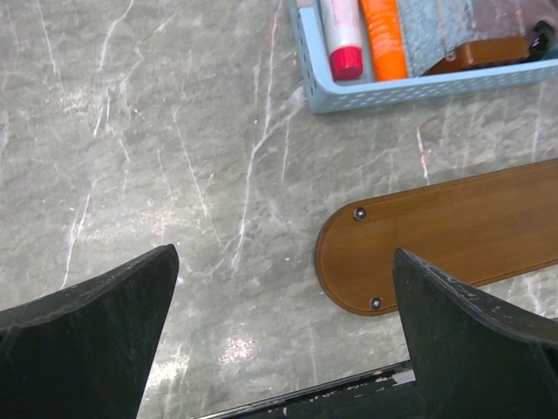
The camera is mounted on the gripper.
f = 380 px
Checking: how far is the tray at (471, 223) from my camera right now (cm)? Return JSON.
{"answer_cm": 33.7}
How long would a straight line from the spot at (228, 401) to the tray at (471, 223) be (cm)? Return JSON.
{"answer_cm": 26.9}
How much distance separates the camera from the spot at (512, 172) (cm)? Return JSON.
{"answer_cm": 34.5}
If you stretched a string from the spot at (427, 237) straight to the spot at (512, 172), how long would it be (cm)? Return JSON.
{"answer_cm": 10.9}
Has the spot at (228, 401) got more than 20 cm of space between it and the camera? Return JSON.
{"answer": true}
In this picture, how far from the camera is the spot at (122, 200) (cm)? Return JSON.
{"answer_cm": 32.1}
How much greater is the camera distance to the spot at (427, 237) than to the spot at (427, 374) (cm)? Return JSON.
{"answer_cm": 22.2}
